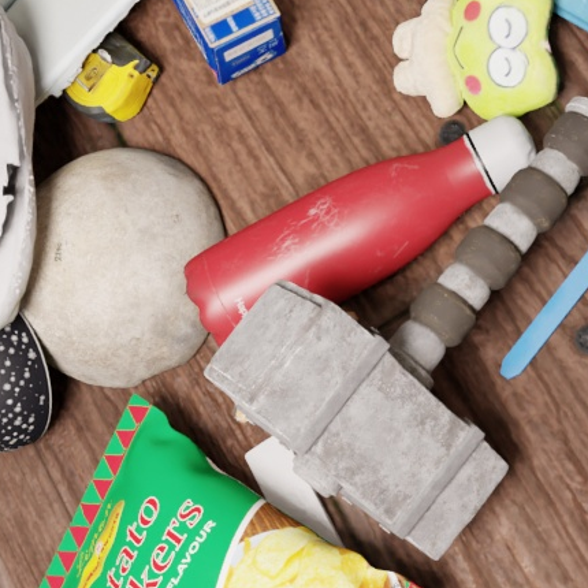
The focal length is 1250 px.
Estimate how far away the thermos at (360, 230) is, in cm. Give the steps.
Edges: (198, 314), (533, 139)
Physical size across the view: about 24.5 cm
Size in the image = sqrt((533 - 198)^2 + (314 - 139)^2) = 378 px
Depth = focal length * physical size / size in the image = 1250 * 24.5 / 378 = 81.0 cm
